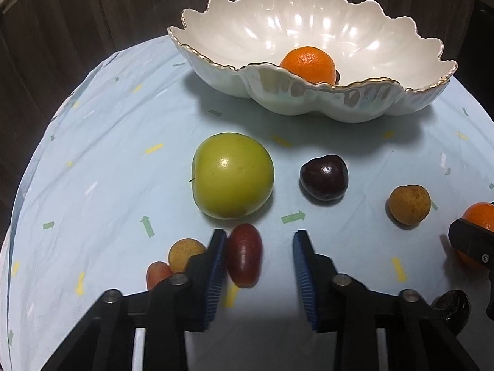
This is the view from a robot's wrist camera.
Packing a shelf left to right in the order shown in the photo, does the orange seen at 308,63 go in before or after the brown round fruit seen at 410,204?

before

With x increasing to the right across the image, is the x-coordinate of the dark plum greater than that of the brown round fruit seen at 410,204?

no

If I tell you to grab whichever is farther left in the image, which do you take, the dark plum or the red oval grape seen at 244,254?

the red oval grape

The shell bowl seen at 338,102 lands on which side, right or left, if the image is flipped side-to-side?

left

